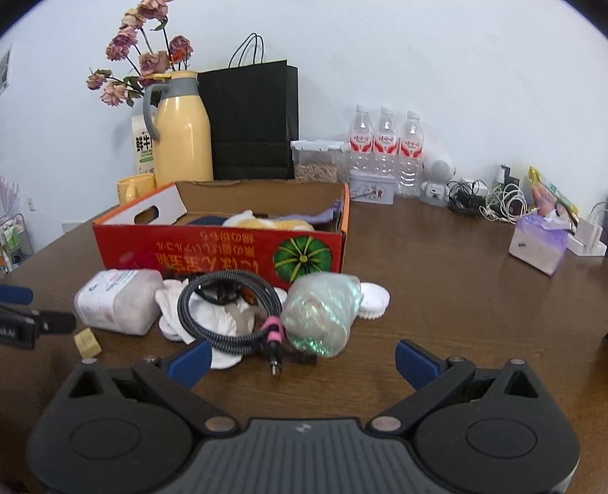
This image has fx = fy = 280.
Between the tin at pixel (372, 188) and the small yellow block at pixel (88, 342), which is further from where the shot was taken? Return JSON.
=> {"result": "tin"}
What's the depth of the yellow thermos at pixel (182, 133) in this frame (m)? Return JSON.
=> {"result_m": 0.496}
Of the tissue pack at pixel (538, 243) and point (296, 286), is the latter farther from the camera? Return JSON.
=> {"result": false}
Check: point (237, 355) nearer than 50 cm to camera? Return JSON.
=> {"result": true}
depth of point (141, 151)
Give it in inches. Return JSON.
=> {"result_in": 23.2}
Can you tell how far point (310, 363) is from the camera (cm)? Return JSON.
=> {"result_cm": 21.4}
